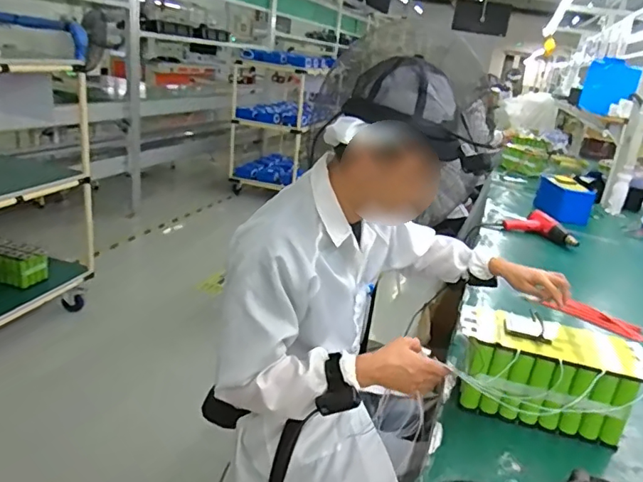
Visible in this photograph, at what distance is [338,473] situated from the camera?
899mm

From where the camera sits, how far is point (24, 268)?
204.8 cm

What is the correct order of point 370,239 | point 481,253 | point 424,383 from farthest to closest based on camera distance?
point 481,253 → point 370,239 → point 424,383

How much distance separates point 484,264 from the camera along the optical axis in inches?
45.16

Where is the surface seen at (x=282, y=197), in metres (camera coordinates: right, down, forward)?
(-0.068, -0.076, 0.915)

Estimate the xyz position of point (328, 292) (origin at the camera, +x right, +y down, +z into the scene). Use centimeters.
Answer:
(1.5, 9.3, 93.7)

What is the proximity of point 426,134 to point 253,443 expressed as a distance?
64.0 cm

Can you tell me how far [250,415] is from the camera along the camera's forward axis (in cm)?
101.3

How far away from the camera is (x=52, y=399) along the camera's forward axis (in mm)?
1884

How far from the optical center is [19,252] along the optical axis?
2.067 metres

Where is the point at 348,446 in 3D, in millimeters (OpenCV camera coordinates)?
(50, 366, 920)

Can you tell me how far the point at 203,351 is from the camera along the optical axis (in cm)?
204.0

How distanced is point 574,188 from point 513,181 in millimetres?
547

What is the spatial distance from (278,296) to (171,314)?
4.995 feet

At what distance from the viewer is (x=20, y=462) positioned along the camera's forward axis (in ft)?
5.592

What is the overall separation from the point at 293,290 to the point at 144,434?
1.303 m

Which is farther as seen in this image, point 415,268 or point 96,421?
point 96,421

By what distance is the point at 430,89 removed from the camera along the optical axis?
31.48 inches

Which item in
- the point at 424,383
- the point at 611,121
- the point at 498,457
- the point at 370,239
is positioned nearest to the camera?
the point at 498,457

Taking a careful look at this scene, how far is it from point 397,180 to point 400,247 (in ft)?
1.109

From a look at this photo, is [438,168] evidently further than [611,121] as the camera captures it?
No

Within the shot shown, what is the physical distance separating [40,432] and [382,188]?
1548mm

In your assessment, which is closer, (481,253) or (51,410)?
(481,253)
